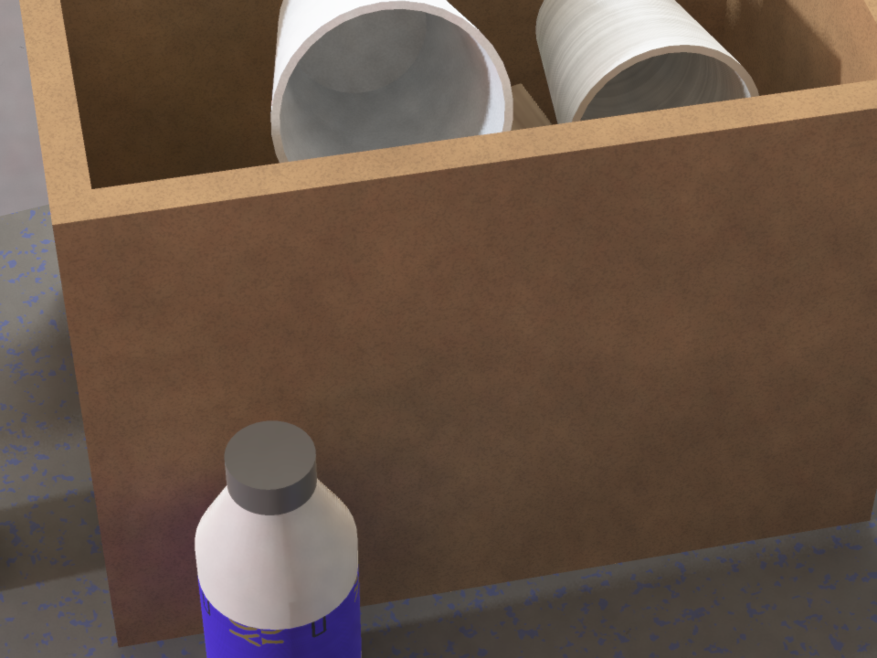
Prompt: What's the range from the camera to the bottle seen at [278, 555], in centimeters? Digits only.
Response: 78.1

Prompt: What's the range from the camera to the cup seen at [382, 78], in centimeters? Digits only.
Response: 90.2

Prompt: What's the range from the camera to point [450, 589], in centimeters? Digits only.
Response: 91.4

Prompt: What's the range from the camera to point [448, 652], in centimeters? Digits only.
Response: 89.5

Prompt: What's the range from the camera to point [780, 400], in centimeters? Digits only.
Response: 87.5

